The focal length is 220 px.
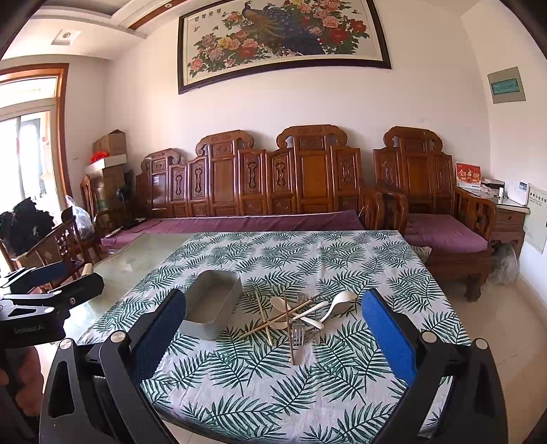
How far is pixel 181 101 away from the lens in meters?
1.621

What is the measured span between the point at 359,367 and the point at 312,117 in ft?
5.162

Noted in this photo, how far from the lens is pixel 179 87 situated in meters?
1.563

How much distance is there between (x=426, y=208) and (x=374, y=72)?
1.111 m

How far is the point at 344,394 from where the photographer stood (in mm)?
257

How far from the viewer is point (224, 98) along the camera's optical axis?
1550 mm

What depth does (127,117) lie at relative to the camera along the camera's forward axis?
1.771 meters

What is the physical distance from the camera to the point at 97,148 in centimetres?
167.8

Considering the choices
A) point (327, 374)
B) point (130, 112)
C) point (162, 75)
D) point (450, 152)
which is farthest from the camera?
point (130, 112)

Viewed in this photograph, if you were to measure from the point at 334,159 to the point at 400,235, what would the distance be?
842mm

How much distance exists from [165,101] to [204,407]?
7.317ft

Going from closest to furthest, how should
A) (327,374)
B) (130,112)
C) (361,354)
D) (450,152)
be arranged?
(327,374), (361,354), (450,152), (130,112)

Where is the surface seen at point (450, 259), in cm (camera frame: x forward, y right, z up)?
(82.8, 91.5, -18.4)

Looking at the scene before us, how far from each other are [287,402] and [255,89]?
6.000 ft

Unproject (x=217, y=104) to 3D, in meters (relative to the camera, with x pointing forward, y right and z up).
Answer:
(1.580, -0.465, 0.987)

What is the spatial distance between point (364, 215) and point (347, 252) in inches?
25.39

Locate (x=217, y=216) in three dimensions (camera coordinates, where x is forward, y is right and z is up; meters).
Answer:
(1.709, -0.453, 0.046)

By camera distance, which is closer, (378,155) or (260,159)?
(378,155)

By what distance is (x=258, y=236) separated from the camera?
93.5 cm

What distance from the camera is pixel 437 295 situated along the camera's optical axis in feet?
1.415

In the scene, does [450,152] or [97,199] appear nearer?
[450,152]

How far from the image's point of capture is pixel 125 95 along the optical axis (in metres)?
1.688
